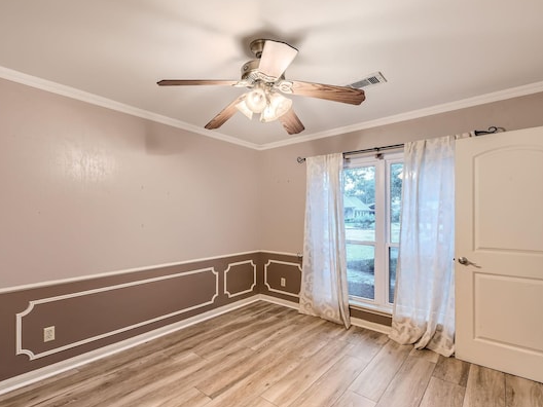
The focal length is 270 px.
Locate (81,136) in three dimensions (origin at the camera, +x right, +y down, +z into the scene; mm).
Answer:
(-1755, -623, 2494)

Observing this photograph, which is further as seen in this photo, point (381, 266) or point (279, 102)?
point (381, 266)

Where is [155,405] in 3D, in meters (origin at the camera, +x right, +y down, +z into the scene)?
(-0.83, 1.45, 1.92)

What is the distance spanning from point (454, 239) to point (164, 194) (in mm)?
3082

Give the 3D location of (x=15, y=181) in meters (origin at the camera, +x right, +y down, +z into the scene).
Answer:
(-2.03, -0.18, 2.14)

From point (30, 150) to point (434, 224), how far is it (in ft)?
12.2

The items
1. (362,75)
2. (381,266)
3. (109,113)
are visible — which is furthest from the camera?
(381,266)

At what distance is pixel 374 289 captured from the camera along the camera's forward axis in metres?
3.31

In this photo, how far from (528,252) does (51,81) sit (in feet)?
13.9

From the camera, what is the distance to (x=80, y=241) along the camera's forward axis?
2.47 metres

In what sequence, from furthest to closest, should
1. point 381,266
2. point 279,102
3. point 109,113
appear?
point 381,266 → point 109,113 → point 279,102

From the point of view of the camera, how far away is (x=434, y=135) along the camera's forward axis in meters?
2.84

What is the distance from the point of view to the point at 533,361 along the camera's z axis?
2.20 meters

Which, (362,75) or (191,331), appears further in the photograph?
(191,331)

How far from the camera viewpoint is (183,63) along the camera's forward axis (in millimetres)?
1999

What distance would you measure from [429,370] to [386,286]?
0.98 metres

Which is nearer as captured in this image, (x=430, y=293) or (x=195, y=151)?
(x=430, y=293)

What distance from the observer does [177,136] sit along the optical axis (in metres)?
3.24

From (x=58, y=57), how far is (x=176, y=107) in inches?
40.9

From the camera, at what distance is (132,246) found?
2817mm

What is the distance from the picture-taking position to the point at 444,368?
240 centimetres

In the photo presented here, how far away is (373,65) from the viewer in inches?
80.6

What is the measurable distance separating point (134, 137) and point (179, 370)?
232 cm
